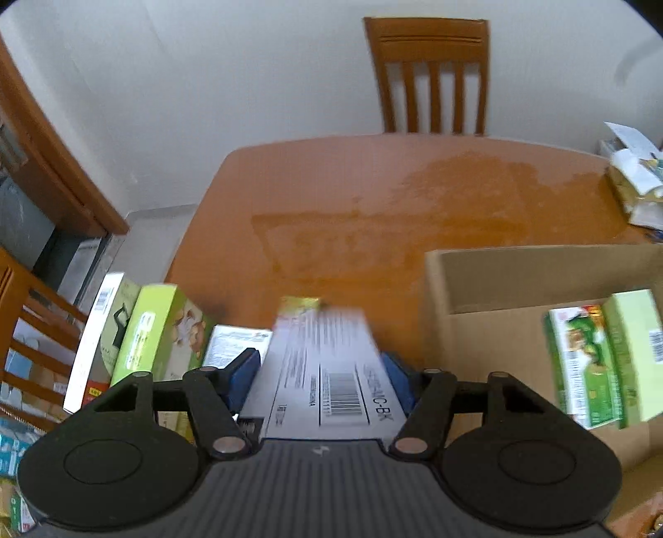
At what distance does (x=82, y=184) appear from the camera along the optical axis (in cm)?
127.7

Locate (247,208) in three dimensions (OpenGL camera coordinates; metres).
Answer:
(-0.101, 0.107, -0.404)

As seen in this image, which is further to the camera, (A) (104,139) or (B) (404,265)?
(A) (104,139)

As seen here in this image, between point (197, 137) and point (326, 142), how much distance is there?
36.33 inches

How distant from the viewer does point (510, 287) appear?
0.226 m

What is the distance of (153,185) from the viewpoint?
141.0cm

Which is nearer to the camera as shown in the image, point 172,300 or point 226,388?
point 226,388

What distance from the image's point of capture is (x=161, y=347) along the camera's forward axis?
22.3cm

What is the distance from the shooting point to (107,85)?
2.831 feet

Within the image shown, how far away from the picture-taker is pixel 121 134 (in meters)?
1.112

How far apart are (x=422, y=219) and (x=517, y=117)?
0.890m

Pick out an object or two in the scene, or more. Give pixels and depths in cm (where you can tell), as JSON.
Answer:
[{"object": "wooden chair", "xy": [434, 72], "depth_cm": 72.7}, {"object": "small yellow packet", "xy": [299, 302]}, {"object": "flat white packet", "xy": [233, 344]}, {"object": "barcode", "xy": [344, 397]}, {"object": "green bear box", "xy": [160, 335], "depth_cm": 22.3}, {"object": "white box", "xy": [102, 327], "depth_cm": 20.9}]

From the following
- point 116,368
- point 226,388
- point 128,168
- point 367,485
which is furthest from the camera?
point 128,168

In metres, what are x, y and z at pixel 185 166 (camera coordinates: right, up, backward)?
(-0.633, 0.564, -1.261)

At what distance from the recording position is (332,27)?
26.58 inches

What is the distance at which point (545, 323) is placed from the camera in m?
0.237

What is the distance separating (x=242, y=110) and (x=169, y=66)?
34.7 cm

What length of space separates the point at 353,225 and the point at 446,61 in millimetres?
758
